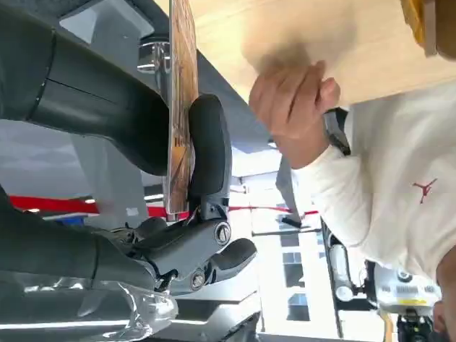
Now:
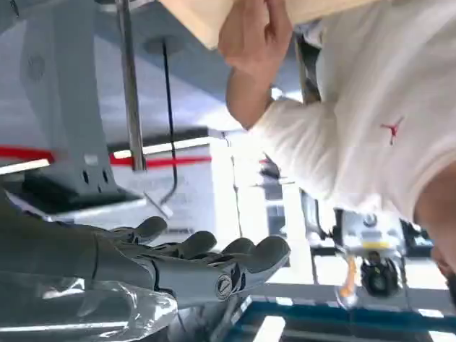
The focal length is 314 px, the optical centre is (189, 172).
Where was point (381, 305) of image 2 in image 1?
out of view
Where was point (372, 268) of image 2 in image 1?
[410, 327]
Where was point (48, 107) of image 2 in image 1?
[95, 162]
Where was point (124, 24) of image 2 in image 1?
[161, 84]
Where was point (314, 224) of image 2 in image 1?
[344, 277]
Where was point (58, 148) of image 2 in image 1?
[102, 201]
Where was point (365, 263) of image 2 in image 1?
[401, 321]
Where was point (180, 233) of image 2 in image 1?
hidden
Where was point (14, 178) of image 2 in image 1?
hidden
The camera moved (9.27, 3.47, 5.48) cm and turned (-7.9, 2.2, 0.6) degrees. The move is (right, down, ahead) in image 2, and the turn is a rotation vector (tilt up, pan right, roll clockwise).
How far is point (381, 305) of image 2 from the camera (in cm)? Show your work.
In image 1: out of view, so can't triangulate
Depth by eye ~ 356.9 cm
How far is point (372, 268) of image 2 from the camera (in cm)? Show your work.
In image 1: (410, 327)
Lens distortion: small
With the camera's turn undone = (410, 327) rotated by (7.9, -2.2, -0.6) degrees = (383, 271)
Parallax in x = 383 - 372 = 11 px
Pixels from centre = 383 - 189 = 194 px
Depth = (focal length * move right - pixels from centre * move ahead) / parallax = (314 * 9.27 - 194 * 5.48) / 11 = (2910.78 - 1063.12) / 11 = 1847.66 / 11 = 168.0 cm
